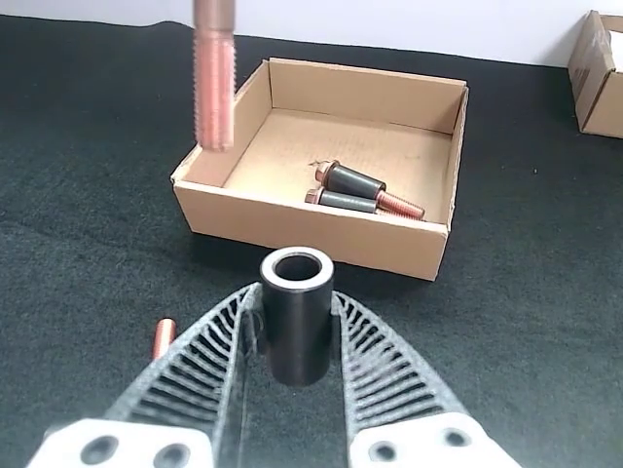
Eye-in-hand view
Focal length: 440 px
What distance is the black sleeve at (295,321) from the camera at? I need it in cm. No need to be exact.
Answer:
It's 11 centimeters away.
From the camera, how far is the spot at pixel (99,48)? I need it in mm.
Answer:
Approximately 448 millimeters.
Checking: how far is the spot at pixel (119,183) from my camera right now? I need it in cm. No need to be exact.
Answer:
I'd estimate 30 centimeters.
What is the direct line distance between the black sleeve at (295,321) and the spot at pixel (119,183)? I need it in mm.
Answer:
It comes to 235 millimeters.
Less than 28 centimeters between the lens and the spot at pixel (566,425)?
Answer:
Yes.
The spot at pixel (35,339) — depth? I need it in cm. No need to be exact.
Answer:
The camera is 22 centimeters from the spot at pixel (35,339).
